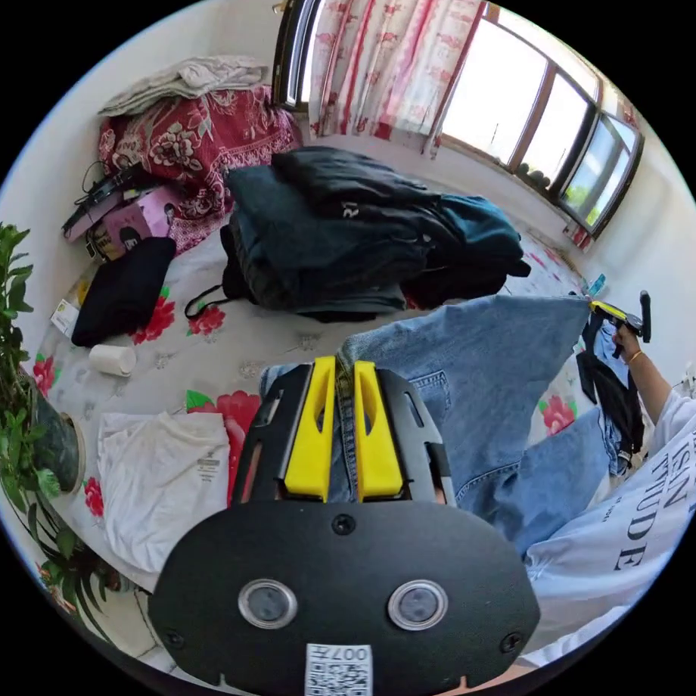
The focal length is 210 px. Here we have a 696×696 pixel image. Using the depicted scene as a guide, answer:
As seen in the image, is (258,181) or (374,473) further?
(258,181)

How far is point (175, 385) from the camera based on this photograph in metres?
0.287

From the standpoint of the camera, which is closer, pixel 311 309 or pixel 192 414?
pixel 192 414

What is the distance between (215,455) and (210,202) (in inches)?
27.40

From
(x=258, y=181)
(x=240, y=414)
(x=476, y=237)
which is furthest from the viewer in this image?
(x=476, y=237)

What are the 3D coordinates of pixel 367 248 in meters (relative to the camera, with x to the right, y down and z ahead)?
(0.025, -0.129, 0.260)

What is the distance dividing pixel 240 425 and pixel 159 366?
20.5 cm

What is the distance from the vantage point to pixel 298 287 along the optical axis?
0.245 metres

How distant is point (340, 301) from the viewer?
0.397 metres

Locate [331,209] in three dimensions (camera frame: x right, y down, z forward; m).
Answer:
(-0.018, -0.152, 0.208)

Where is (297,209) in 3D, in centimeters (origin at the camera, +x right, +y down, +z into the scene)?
(-5.6, -15.4, 20.7)

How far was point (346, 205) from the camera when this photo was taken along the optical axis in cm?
21.1

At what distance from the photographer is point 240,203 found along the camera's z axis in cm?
22.8

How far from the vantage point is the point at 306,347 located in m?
0.366

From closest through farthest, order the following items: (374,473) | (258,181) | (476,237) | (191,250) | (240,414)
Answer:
(374,473) → (258,181) → (240,414) → (476,237) → (191,250)

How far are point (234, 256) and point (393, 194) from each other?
1.054 feet

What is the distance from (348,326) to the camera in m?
0.406

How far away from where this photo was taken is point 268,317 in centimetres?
38.9

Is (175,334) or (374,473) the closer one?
(374,473)

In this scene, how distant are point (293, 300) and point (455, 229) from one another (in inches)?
12.13

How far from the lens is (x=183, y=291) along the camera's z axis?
393 mm

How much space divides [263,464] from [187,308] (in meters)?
0.452

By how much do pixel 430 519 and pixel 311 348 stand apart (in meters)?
0.337
